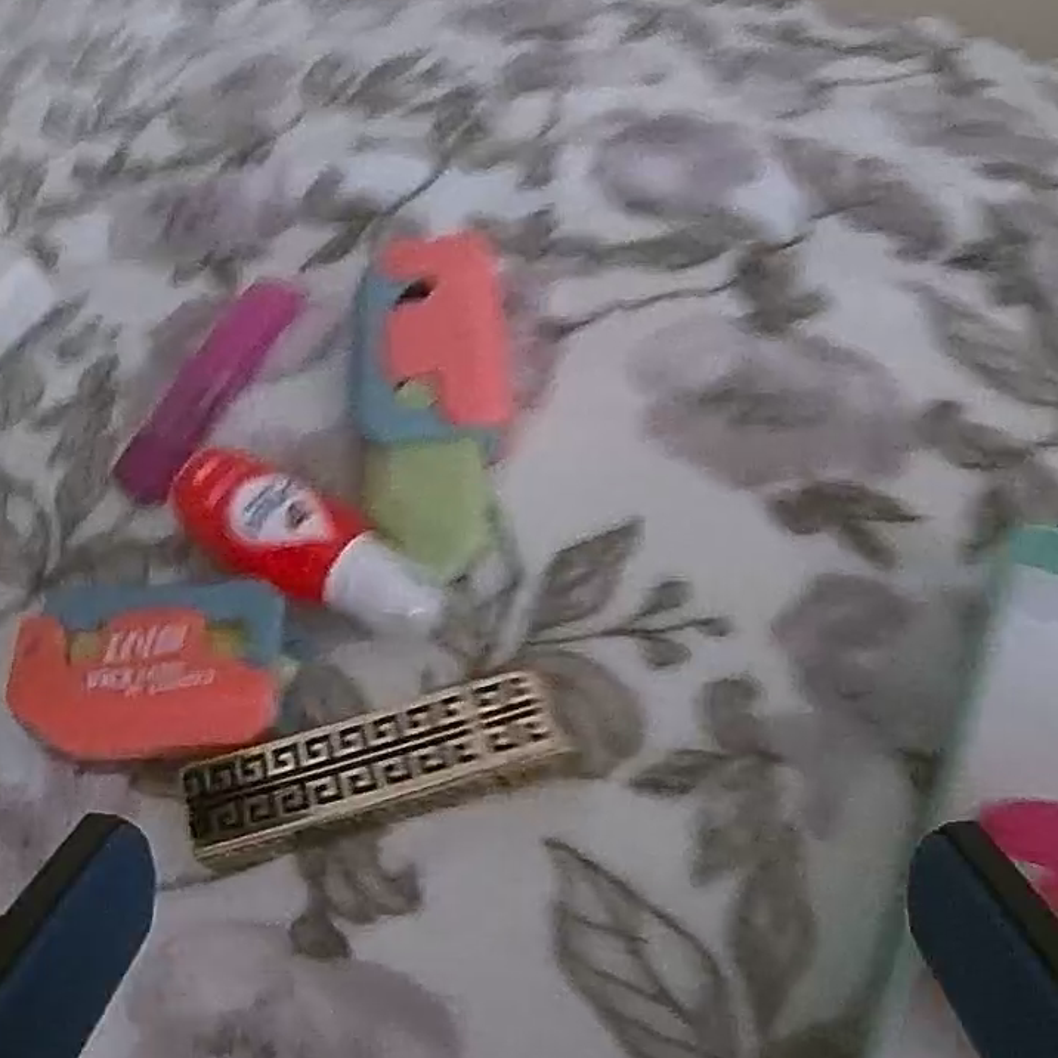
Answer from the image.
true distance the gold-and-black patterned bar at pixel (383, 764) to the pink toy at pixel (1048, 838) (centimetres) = 12.5
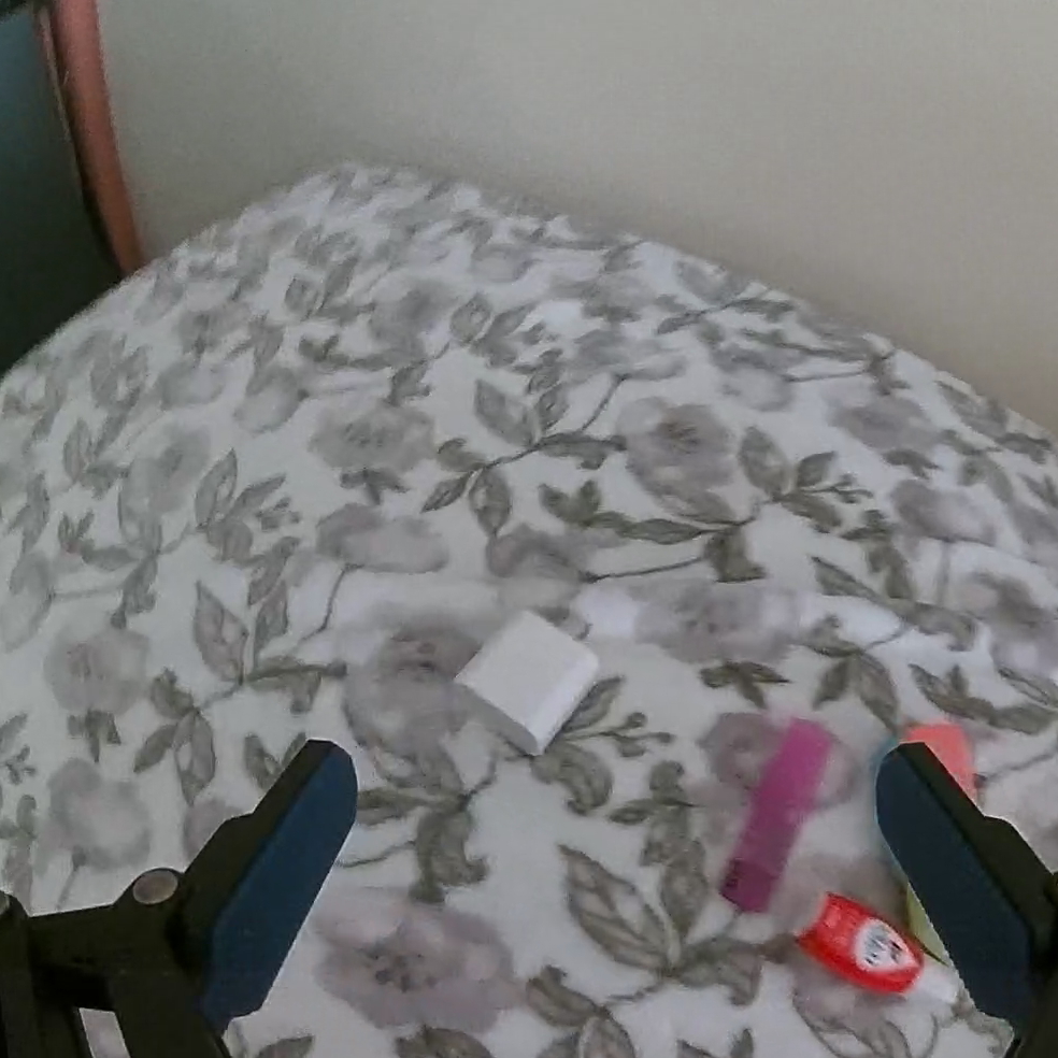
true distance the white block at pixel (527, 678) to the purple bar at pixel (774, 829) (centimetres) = 11.1
